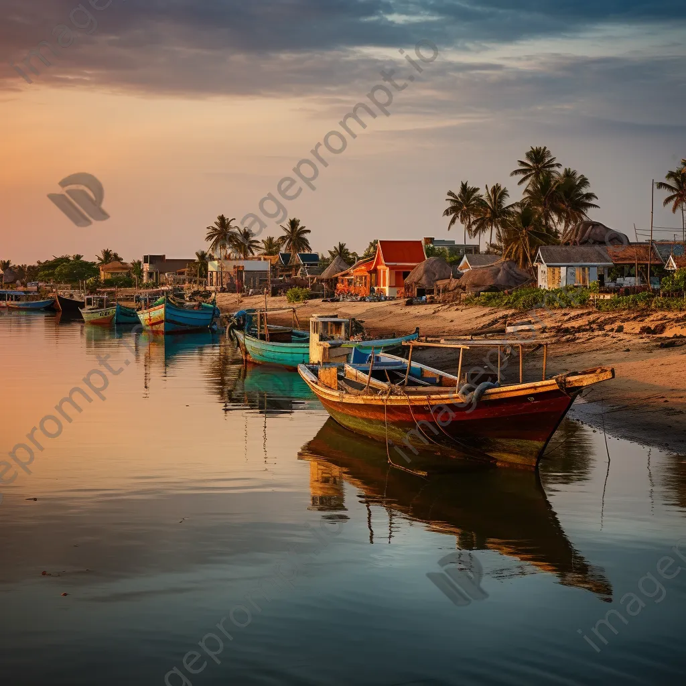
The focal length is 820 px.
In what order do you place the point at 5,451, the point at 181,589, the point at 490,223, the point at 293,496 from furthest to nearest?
the point at 490,223 → the point at 5,451 → the point at 293,496 → the point at 181,589

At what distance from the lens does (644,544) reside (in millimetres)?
11336

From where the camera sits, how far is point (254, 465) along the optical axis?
681 inches

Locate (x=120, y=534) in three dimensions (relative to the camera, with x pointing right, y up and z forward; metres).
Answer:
(-3.30, -2.84, 12.15)

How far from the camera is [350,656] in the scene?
8.13m

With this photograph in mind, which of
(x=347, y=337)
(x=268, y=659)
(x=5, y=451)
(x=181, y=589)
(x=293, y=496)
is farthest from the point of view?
(x=347, y=337)

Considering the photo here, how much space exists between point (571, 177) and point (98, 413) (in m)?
55.9

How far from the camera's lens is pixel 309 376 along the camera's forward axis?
2244 cm

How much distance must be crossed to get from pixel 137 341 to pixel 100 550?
153ft

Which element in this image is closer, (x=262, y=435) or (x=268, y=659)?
(x=268, y=659)

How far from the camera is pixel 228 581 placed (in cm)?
1017

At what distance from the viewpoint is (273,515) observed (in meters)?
13.3

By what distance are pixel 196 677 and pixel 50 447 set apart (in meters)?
12.7

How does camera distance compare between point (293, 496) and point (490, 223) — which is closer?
point (293, 496)

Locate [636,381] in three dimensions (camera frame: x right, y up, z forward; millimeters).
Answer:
(8026, -1055, 22391)

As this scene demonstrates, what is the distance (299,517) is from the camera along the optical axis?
1318 centimetres

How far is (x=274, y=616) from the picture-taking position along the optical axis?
9133 millimetres

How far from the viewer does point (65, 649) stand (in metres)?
8.32

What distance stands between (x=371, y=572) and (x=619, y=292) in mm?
31993

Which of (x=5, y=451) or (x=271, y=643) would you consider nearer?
(x=271, y=643)

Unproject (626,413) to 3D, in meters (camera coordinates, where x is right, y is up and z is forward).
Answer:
(6.85, -1.69, 19.78)

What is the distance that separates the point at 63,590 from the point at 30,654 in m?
1.64

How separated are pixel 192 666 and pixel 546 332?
92.2 ft
